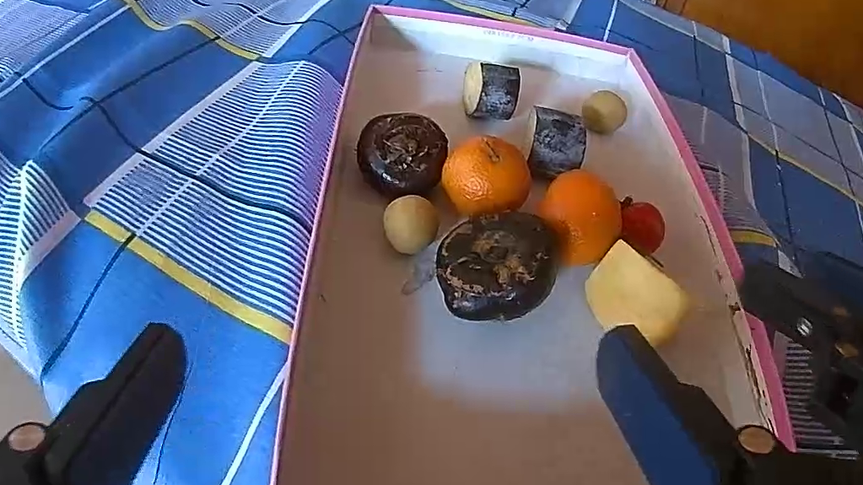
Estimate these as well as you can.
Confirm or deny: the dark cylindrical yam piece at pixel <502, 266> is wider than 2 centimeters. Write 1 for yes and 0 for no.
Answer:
1
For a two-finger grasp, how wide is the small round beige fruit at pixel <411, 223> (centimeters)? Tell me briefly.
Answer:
I'd estimate 2.2 centimeters.
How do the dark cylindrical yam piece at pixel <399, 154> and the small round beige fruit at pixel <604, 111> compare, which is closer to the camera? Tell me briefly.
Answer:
The dark cylindrical yam piece is closer to the camera.
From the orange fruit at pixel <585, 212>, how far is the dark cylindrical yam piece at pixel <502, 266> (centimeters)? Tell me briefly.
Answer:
The distance is about 4.7 centimeters.
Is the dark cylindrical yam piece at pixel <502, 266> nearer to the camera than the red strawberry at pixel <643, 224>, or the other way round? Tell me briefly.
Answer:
The dark cylindrical yam piece, it seems.
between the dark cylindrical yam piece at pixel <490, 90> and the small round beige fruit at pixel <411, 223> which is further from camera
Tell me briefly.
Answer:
I'd go with the dark cylindrical yam piece.
